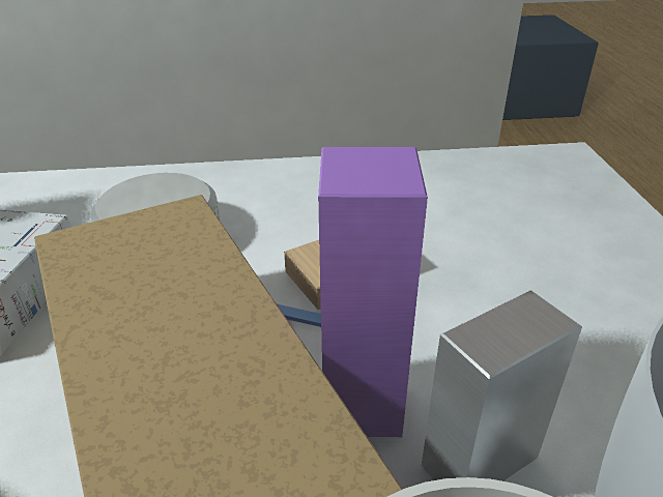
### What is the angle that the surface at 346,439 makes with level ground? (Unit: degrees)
0

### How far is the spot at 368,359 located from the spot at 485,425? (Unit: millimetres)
56

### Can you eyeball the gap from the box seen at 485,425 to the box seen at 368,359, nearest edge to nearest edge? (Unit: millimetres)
17

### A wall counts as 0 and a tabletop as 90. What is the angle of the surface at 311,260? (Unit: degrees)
90

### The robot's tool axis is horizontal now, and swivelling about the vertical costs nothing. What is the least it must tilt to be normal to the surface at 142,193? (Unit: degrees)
90

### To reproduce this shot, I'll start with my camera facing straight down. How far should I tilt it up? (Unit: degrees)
54

